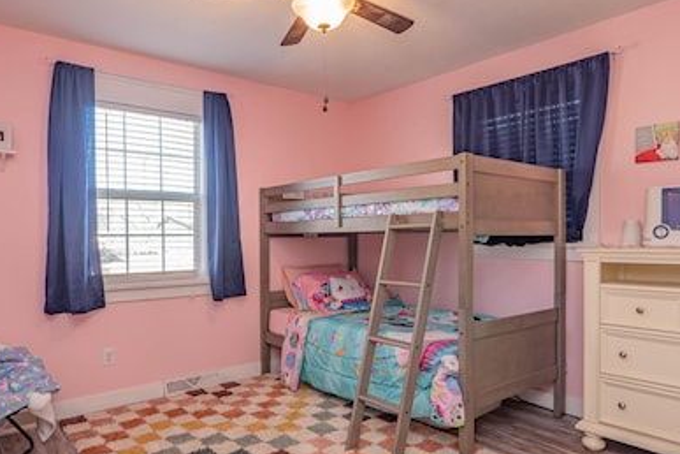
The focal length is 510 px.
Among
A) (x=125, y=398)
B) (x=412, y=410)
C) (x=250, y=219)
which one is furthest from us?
(x=250, y=219)

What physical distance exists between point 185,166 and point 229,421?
1.81 metres

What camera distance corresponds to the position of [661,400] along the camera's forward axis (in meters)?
2.45

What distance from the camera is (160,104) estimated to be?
3.51 metres

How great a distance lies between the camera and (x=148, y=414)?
121 inches

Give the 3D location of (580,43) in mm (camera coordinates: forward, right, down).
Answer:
(3211, 1431, -1092)

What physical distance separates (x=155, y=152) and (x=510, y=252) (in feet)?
8.28

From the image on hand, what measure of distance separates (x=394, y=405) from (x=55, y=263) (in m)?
2.15

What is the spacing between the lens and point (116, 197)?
11.0 ft

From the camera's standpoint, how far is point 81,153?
3109mm

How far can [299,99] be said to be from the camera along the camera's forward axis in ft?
14.2

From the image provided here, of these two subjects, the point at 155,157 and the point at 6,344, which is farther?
the point at 155,157

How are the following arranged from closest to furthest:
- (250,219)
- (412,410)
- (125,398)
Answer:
1. (412,410)
2. (125,398)
3. (250,219)

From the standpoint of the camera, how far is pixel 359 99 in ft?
15.2

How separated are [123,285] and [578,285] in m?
2.90

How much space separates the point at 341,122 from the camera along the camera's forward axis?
4.68 metres

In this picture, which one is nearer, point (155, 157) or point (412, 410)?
point (412, 410)

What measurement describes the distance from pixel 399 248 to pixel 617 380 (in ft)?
6.34

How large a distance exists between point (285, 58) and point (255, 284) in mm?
1674

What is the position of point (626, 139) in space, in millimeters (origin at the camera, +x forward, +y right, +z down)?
(3029, 1616, -486)

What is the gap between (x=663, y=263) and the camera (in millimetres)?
2500

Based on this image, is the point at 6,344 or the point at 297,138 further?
the point at 297,138

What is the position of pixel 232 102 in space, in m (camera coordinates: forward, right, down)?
(3.90, -0.83, -0.93)
